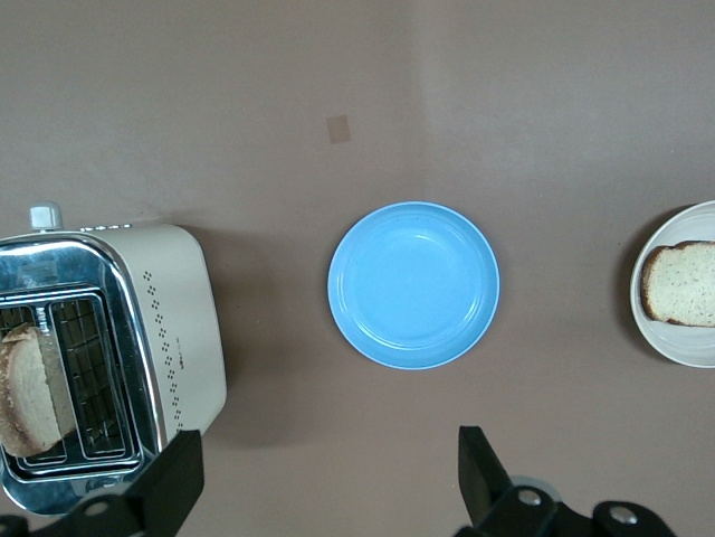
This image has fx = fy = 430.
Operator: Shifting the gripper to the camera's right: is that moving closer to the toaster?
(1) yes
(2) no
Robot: 2
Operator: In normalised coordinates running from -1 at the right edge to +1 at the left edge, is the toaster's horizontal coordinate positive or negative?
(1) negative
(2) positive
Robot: 2
